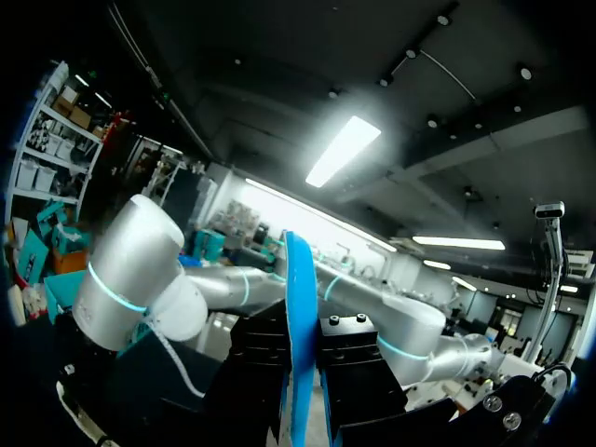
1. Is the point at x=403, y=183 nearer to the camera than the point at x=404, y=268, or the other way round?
the point at x=403, y=183
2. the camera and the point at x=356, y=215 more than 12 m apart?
no
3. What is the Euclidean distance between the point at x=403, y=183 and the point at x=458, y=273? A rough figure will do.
approximately 4.5 m
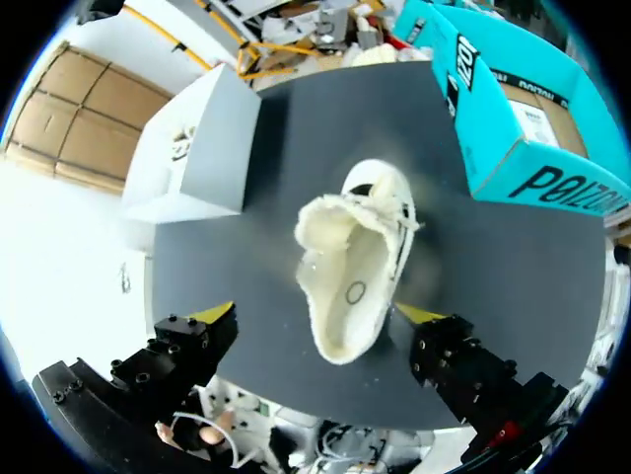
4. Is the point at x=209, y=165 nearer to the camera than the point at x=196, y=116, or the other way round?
the point at x=209, y=165
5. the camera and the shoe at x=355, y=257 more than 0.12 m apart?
yes
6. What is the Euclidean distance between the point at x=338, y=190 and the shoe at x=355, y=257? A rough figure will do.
approximately 0.1 m
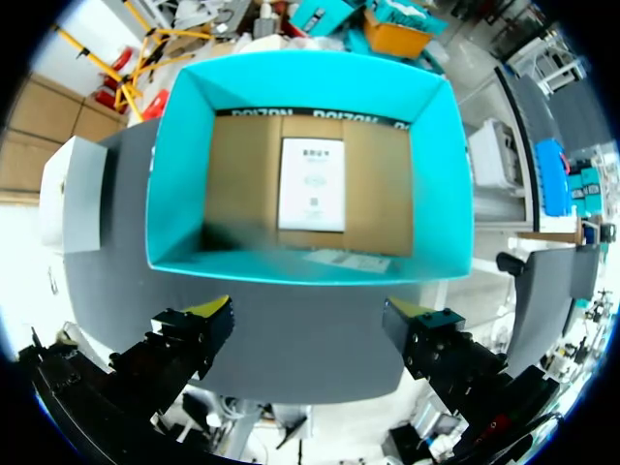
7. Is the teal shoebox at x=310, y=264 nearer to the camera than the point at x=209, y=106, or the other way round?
the teal shoebox at x=310, y=264
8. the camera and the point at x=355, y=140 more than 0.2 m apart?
yes
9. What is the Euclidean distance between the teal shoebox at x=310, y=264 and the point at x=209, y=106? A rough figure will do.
approximately 0.3 m
